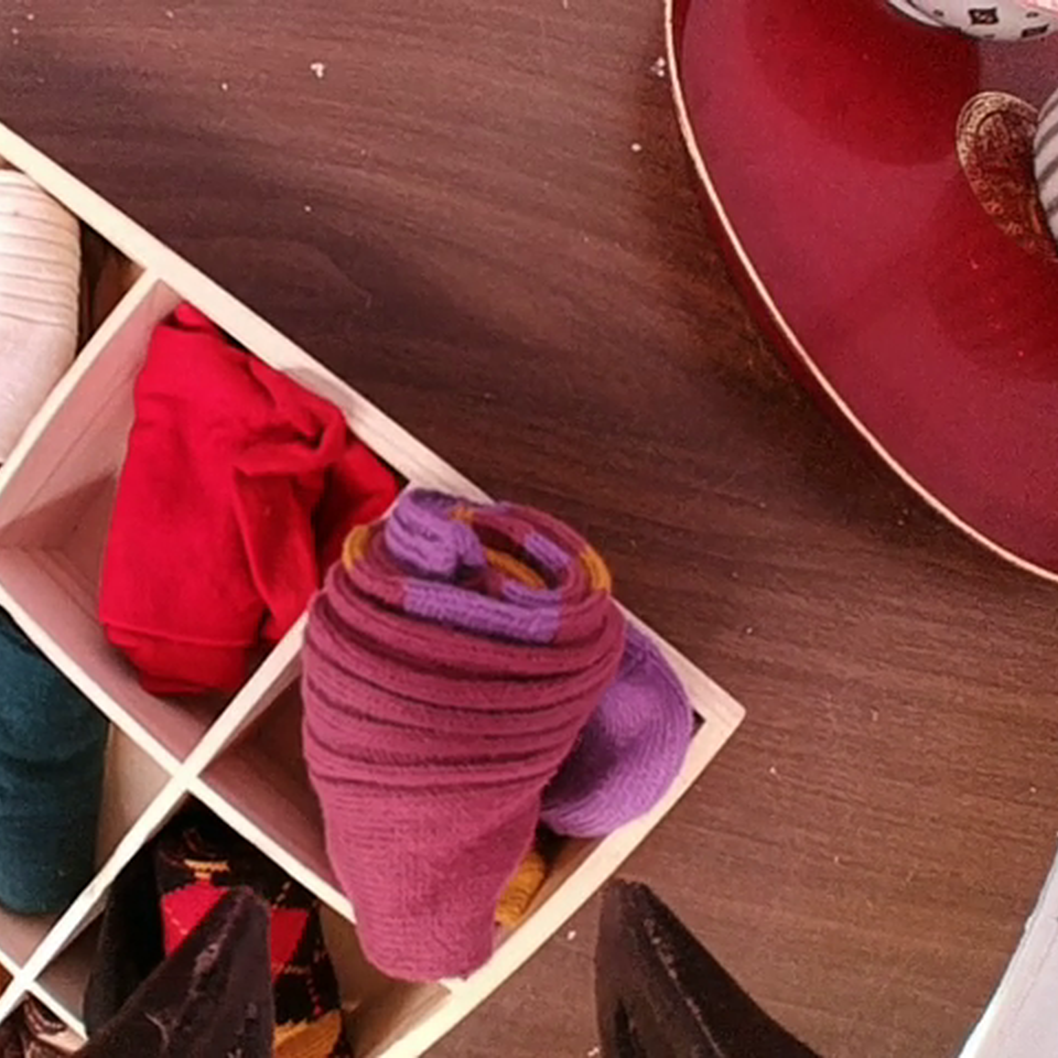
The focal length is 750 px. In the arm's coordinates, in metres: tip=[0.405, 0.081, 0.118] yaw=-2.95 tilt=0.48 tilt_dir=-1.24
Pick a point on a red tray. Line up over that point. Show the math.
Red tray: pixel (957, 347)
Spot straight below the gripper: (449, 831)
Gap right in the picture ≈ 0.167 m
Gap up in the picture ≈ 0.114 m
Picture right, in the arm's axes = (cos(yaw), sin(yaw)) = (cos(-2.95), sin(-2.95)) = (-0.982, -0.190)
Picture up, in the arm's axes = (-sin(yaw), cos(yaw)) = (0.190, -0.982)
Move = gap right * picture right + gap up * picture up = 0.167 * (-0.982, -0.190) + 0.114 * (0.190, -0.982) = (-0.142, -0.144) m
New position = tip + move = (0.405, 0.081) + (-0.142, -0.144) = (0.263, -0.063) m
Distance to move = sqrt((-0.142)^2 + (-0.144)^2) = 0.202 m
Lined up already (within 0.02 m)? 0.202 >= 0.02, so no
